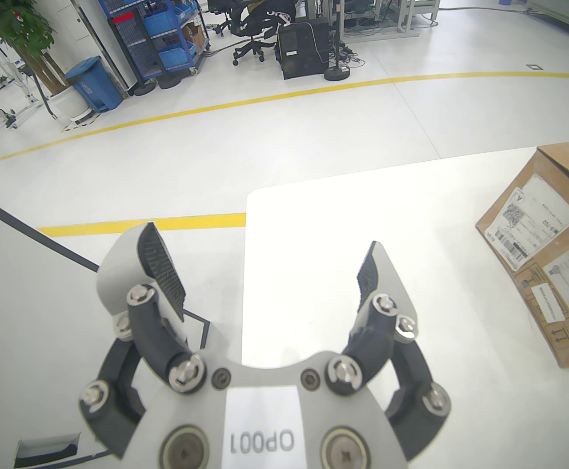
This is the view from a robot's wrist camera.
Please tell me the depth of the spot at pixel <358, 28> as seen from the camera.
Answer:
about 275.6cm
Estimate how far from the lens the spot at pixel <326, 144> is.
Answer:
about 151.3cm
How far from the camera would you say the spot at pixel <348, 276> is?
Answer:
about 36.1cm
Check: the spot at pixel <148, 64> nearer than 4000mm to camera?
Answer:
yep
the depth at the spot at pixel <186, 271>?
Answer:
about 113.6cm
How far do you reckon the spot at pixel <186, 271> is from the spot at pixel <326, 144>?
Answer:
about 125.4cm
